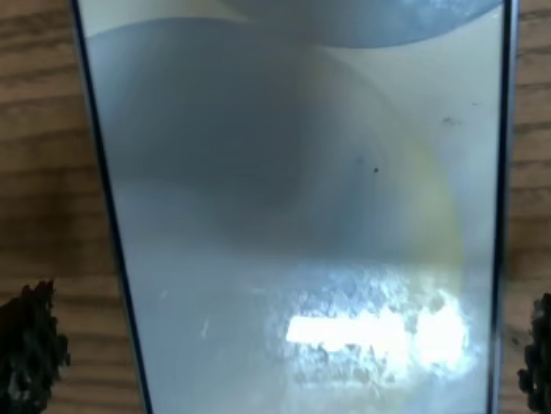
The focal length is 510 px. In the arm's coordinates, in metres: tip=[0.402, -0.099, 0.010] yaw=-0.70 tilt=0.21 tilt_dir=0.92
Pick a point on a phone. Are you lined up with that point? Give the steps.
Phone: pixel (299, 35)
Going straight down, the gripper lands at: (294, 307)
Offset right in the picture ≈ 0.000 m
Offset up in the picture ≈ 0.052 m
Picture right, in the arm's axes = (cos(yaw), sin(yaw)) = (cos(-0.70), sin(-0.70)) = (0.765, -0.644)
Picture up, in the arm's axes = (-sin(yaw), cos(yaw)) = (0.644, 0.765)
Move = offset right · picture right + offset up · picture up = 0.000 · (0.765, -0.644) + 0.052 · (0.644, 0.765) = (0.033, 0.040) m
Goal = tip + move = (0.402, -0.099) + (0.033, 0.040) = (0.435, -0.059) m
Length of the move = √(0.033² + 0.040²) = 0.052 m
Lined up (within 0.02 m)? 0.052 ≥ 0.02, so no
